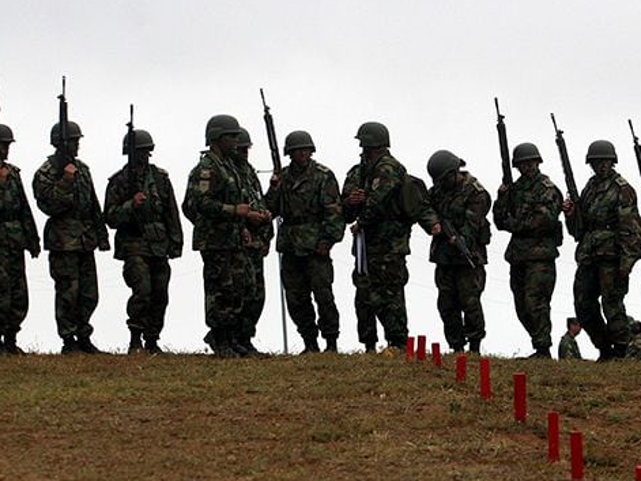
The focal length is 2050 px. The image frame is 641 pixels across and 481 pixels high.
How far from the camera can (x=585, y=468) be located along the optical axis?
1846cm

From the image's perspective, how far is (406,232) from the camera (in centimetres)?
2609

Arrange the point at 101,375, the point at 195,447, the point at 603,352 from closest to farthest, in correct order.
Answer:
the point at 195,447 → the point at 101,375 → the point at 603,352

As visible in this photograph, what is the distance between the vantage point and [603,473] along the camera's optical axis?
1826 centimetres

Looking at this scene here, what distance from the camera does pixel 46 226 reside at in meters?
25.4

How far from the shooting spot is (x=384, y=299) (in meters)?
26.2

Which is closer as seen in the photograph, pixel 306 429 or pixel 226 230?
pixel 306 429

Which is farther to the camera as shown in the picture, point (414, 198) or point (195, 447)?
point (414, 198)

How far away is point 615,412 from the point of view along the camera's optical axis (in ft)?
70.0

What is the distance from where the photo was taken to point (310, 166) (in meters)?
25.9

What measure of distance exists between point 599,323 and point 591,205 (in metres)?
1.69

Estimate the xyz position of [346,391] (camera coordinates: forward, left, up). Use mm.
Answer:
(21465, -271, -1577)

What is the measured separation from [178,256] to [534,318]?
4740 millimetres

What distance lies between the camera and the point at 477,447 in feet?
61.0

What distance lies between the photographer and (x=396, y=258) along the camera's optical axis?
26.1m

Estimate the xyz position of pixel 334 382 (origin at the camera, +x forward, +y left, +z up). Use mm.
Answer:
(22050, -147, -1518)

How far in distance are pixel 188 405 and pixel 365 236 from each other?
231 inches

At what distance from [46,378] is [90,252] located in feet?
10.4

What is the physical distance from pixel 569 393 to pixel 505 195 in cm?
533

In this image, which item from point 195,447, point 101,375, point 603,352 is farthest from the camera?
point 603,352

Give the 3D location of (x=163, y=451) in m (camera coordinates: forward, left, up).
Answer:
(18.19, 1.38, -1.86)

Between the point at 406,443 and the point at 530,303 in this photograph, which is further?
the point at 530,303

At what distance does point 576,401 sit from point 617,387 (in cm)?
115
